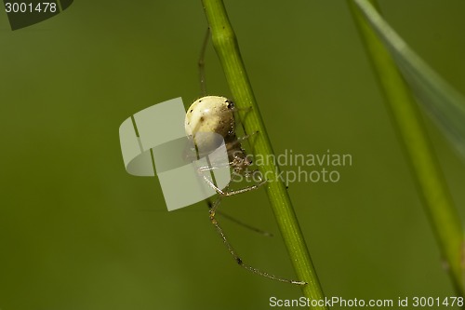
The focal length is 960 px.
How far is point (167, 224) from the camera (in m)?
0.102
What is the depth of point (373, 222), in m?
0.099
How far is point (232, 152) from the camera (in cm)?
7.1
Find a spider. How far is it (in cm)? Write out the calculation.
Position in the image: (236, 155)
Edge pixels: (206, 32), (257, 274)
Size in pixels = sqrt((257 - 206)**2 + (274 - 32)**2) = 247 px
Real size ~ 1.8 cm
Depth = focal length * real size / size in pixels = 960 * 1.8 / 247 = 7.0 cm
